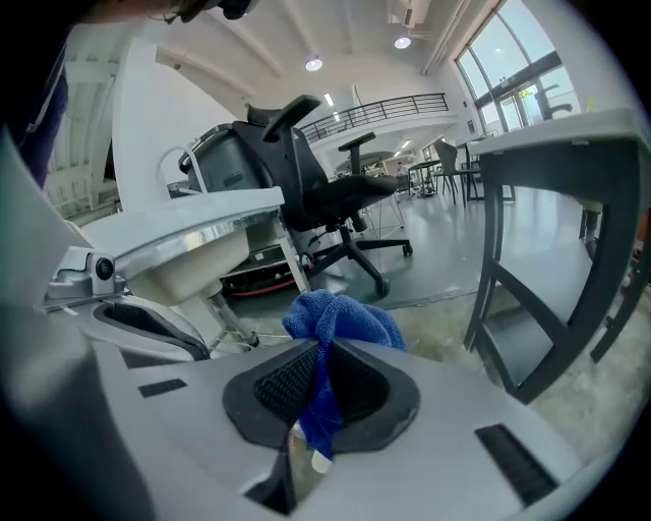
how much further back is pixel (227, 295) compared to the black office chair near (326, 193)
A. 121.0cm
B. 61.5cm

B

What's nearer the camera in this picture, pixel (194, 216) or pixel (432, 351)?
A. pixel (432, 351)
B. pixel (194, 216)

B

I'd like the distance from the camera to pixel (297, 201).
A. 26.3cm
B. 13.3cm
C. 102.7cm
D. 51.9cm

D

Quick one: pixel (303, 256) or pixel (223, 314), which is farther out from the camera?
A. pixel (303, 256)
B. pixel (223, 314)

A

